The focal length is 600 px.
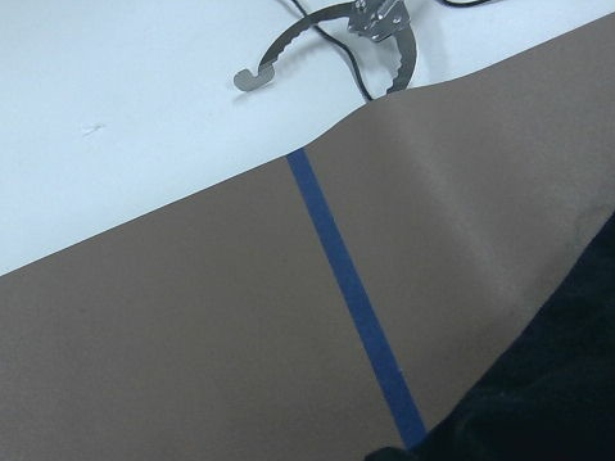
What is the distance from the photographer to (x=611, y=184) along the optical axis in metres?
0.267

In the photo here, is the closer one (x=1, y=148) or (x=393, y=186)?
(x=393, y=186)

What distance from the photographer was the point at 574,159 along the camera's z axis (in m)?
0.276

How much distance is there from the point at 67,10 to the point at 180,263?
43.7 cm

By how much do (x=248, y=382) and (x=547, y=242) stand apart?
0.142 metres

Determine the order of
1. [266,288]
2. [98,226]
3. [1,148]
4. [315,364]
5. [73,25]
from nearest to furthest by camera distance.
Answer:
1. [315,364]
2. [266,288]
3. [98,226]
4. [1,148]
5. [73,25]

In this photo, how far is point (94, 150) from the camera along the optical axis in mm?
497

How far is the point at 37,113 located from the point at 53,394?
0.341 metres

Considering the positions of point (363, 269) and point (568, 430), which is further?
point (363, 269)

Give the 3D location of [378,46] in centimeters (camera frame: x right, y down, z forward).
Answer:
(5.7, -14.9, 48.0)

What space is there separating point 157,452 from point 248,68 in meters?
0.340

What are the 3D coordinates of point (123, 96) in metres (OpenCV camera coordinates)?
(-0.163, -0.119, 0.523)

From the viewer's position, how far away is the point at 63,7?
613 mm

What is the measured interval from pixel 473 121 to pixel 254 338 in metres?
0.150

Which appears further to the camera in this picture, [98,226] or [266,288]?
[98,226]

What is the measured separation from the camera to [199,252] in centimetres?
30.0

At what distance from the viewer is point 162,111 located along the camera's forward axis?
0.502 metres

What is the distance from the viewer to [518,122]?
0.957ft

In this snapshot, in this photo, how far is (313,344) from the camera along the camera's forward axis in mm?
262

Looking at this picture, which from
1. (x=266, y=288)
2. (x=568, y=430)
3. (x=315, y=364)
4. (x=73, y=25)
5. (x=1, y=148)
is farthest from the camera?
(x=73, y=25)

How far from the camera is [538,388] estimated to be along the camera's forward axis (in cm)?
20.3

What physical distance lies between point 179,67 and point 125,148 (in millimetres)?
93

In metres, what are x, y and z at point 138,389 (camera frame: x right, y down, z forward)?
(-0.077, 0.072, 0.273)
